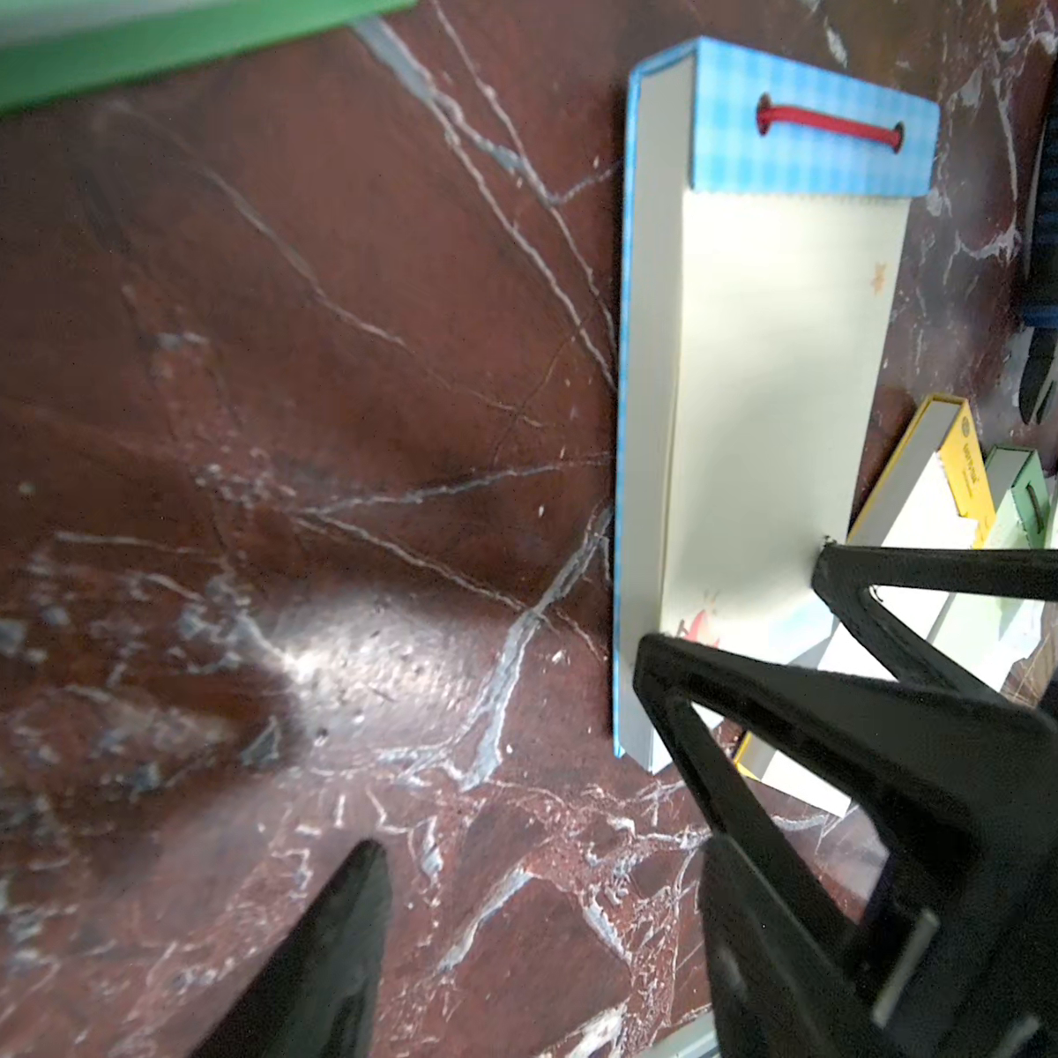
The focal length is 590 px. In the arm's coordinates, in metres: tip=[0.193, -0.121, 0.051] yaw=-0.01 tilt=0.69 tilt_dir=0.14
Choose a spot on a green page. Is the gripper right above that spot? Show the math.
Green page: pixel (11, 75)
Where the gripper would land: (423, 730)
Gap right in the picture ≈ -0.040 m
Gap up in the picture ≈ 0.101 m
Picture right, in the arm's axes = (cos(yaw), sin(yaw)) = (cos(-0.01), sin(-0.01)) = (1.000, -0.010)
Picture up, in the arm's axes = (-sin(yaw), cos(yaw)) = (0.010, 1.000)
Move = gap right × picture right + gap up × picture up = -0.040 × (1.000, -0.010) + 0.101 × (0.010, 1.000) = (-0.039, 0.101) m
Target = tip + move = (0.193, -0.121) + (-0.039, 0.101) = (0.154, -0.020) m
Length of the move = √((-0.039)² + 0.101²) = 0.108 m
Lined up (within 0.02 m)? 0.108 ≥ 0.02, so no
